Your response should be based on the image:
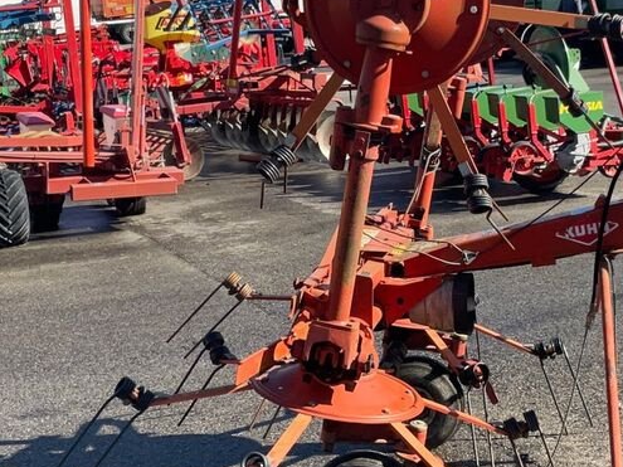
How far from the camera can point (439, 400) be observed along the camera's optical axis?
18.2ft

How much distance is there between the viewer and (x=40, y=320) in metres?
8.38

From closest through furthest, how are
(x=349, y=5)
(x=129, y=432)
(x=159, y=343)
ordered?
(x=349, y=5), (x=129, y=432), (x=159, y=343)

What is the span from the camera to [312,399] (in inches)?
167

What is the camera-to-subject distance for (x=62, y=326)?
816 centimetres

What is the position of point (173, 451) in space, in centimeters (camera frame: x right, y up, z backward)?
(-59, -94, -569)

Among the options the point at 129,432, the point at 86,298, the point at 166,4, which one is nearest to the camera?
the point at 129,432

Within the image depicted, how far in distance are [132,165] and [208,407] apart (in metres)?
5.64

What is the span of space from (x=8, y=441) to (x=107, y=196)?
5485 mm

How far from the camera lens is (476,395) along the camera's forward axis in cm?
615

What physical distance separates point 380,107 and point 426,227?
1.66 metres

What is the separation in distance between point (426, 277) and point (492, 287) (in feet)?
11.6

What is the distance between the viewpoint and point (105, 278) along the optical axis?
9.66 m

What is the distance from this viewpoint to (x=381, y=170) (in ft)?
47.5

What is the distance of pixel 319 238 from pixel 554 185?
2.59m

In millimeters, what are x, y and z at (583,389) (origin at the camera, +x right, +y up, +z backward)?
(1294, -743, -6142)

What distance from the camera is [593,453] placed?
532cm

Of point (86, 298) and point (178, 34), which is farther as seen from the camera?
point (178, 34)

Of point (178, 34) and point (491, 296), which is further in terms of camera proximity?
point (178, 34)

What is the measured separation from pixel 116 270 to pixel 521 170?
384 centimetres

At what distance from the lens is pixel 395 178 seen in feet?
45.7

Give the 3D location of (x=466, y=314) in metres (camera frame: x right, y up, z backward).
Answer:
(0.58, -0.30, -4.89)

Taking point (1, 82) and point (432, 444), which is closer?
point (432, 444)
